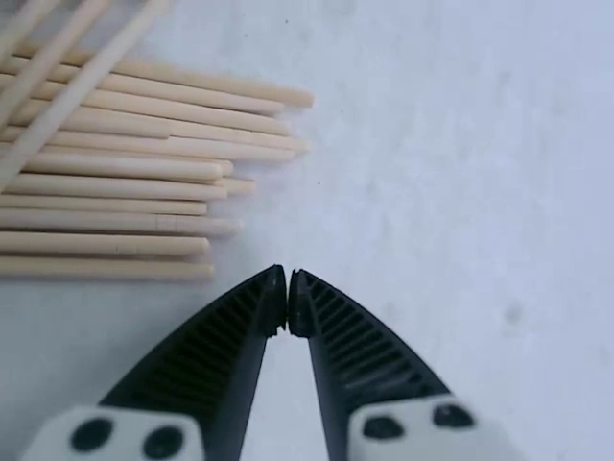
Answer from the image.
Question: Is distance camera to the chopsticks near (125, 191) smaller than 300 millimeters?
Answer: Yep.

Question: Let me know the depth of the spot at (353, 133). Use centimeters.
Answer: Depth: 16.4 centimeters.

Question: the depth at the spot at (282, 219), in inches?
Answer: It's 6.0 inches away.

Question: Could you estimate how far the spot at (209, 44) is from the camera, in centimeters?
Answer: It's about 15.3 centimeters away.

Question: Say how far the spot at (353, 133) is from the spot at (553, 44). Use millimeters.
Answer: Best guess: 109 millimeters.

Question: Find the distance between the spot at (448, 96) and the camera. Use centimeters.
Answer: 17.8 centimeters, roughly.

